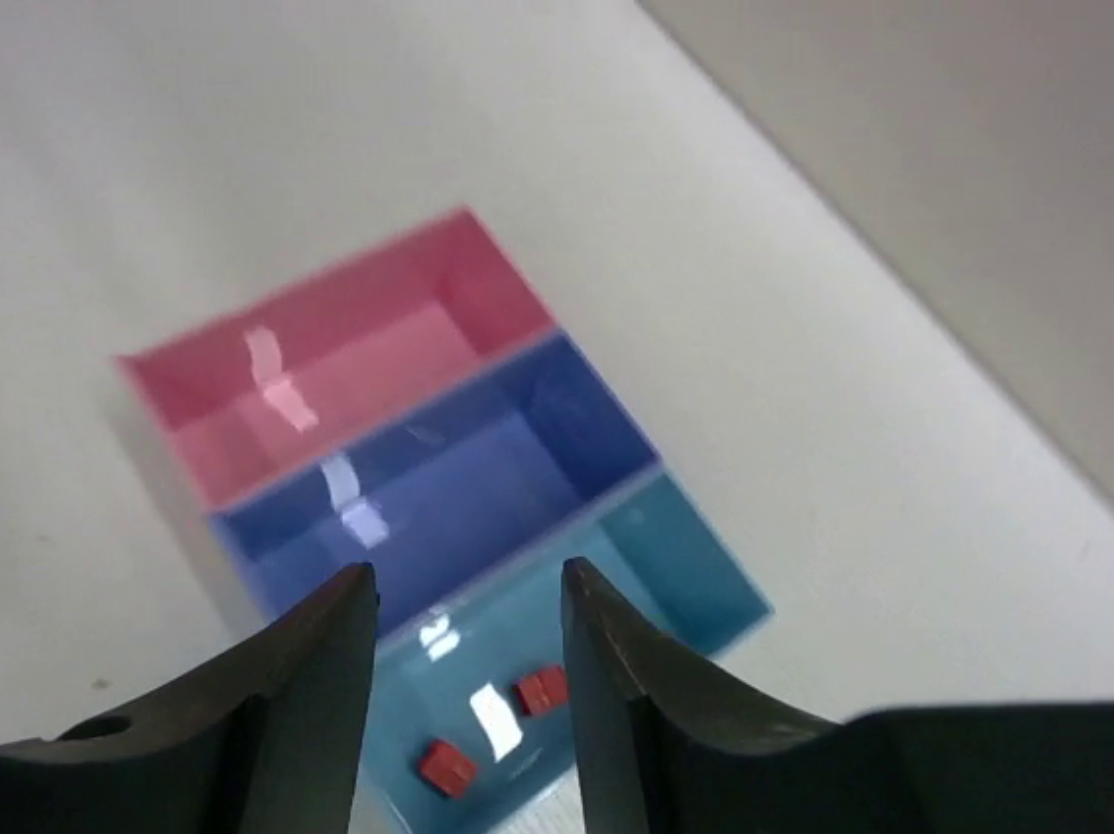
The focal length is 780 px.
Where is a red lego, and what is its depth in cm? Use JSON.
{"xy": [445, 768], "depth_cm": 31.2}
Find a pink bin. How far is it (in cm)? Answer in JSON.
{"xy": [276, 384], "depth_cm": 37.8}
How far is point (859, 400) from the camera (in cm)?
43.9
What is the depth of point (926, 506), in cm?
42.1
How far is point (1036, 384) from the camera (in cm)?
43.9
